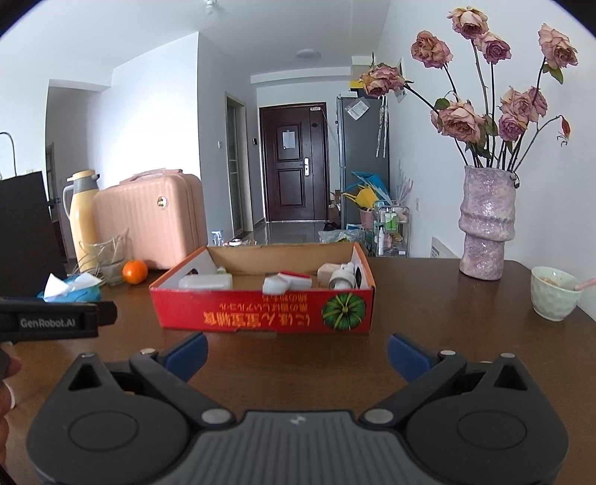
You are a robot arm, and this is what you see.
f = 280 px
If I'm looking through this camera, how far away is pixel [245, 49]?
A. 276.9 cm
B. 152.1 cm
A. 276.9 cm
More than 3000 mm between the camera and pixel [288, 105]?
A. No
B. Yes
B. Yes
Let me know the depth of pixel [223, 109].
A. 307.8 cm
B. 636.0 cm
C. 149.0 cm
A. 307.8 cm
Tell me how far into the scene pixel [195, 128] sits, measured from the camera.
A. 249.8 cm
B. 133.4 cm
A. 249.8 cm
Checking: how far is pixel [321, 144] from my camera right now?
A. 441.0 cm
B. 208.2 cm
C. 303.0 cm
A. 441.0 cm
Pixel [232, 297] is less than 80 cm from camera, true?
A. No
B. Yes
B. Yes
